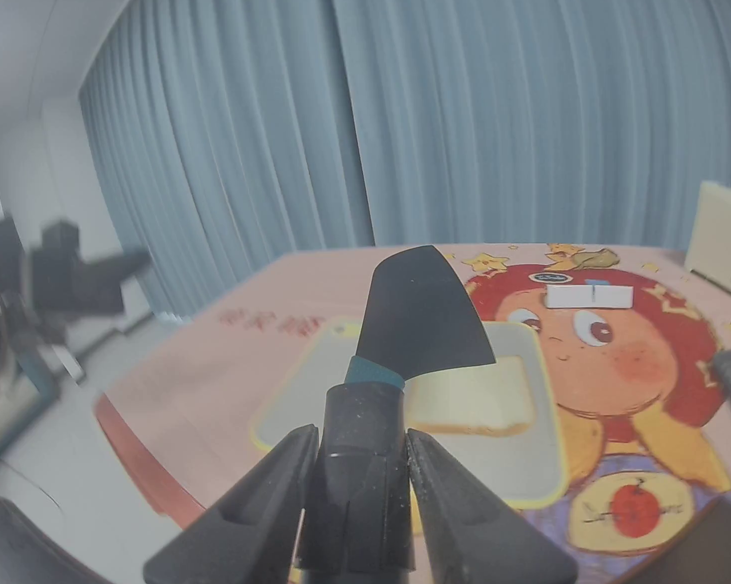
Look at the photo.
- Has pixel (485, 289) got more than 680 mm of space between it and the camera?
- no
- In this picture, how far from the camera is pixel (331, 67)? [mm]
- Somewhere near 826 mm.
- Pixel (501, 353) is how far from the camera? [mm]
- Depth: 237 mm.
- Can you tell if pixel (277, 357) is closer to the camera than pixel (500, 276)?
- yes
